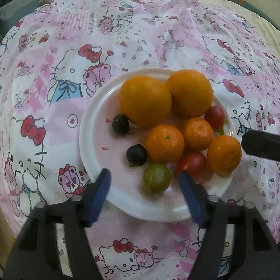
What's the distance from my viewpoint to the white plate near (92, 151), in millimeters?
approx. 134 millimeters

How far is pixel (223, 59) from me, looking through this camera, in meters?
approx. 0.21 meters

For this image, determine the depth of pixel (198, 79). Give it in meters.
approx. 0.13 meters

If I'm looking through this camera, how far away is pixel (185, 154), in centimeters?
approx. 14 centimeters

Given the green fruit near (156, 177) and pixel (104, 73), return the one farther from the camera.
pixel (104, 73)

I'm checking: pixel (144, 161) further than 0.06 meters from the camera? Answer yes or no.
yes

